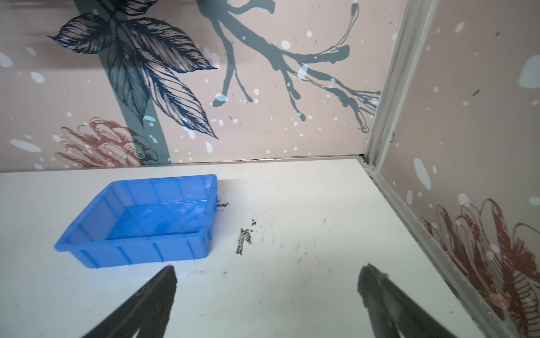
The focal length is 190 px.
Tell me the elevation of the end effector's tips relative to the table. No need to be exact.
about 0.18 m

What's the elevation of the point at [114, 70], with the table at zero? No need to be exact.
about 0.21 m

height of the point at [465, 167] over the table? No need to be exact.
about 0.10 m

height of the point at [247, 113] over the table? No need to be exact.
about 0.11 m

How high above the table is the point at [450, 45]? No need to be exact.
about 0.25 m

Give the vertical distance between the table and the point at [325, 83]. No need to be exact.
about 0.17 m

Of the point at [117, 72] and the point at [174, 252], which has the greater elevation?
the point at [117, 72]

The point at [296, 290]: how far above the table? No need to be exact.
about 0.00 m

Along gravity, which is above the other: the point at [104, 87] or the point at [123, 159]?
the point at [104, 87]

